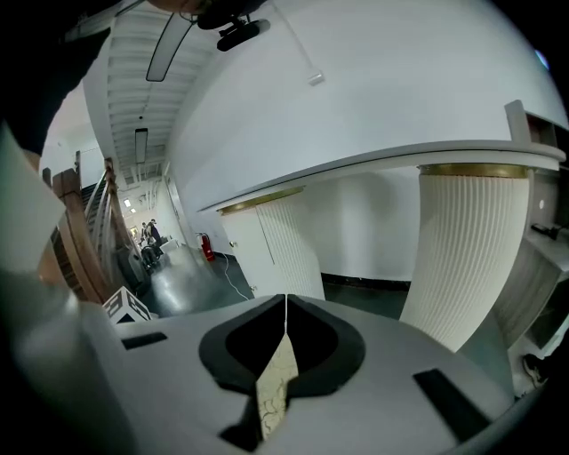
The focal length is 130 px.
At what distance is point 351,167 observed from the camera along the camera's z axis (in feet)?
0.631

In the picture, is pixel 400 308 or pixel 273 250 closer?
pixel 273 250

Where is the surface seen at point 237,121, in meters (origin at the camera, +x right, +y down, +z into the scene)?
(-0.388, -0.875, 0.901)

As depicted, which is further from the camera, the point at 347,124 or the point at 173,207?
the point at 173,207

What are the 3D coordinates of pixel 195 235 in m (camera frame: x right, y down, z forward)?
(-1.892, 0.170, 2.523)

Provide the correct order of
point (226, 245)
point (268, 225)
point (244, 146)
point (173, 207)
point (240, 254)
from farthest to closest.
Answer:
point (173, 207)
point (226, 245)
point (244, 146)
point (240, 254)
point (268, 225)

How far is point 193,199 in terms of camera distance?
75.88 inches

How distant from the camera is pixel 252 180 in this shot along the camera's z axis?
1.038 m

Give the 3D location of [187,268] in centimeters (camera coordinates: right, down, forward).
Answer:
(-170.6, 71.4, 199.0)

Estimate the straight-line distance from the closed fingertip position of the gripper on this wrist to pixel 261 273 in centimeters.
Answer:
44.0

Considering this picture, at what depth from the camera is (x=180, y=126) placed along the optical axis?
151.7 cm

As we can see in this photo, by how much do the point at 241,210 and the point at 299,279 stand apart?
0.360m

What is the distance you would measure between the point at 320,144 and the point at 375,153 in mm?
623

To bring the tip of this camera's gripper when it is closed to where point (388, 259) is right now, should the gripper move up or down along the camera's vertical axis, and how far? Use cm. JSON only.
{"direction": "down", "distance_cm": 13.3}

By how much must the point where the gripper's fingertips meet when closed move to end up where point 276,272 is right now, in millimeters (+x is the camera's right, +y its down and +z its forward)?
(-25, 119, 398)

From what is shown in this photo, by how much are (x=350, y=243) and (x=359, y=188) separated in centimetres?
32.3

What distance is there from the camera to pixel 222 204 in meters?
0.376

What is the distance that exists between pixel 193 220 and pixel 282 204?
250.3 cm

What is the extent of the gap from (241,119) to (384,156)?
116.1cm

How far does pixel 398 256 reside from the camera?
2.017ft

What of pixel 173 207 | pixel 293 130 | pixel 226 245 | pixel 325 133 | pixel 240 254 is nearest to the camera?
pixel 240 254

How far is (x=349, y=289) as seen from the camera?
2.724 ft

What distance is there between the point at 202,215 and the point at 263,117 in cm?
168.9

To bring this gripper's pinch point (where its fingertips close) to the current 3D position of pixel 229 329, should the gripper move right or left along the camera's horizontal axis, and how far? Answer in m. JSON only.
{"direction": "left", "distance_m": 0.022}

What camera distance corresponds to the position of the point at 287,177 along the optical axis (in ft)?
0.836

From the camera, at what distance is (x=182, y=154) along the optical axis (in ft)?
5.618

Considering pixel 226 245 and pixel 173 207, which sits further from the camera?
pixel 173 207
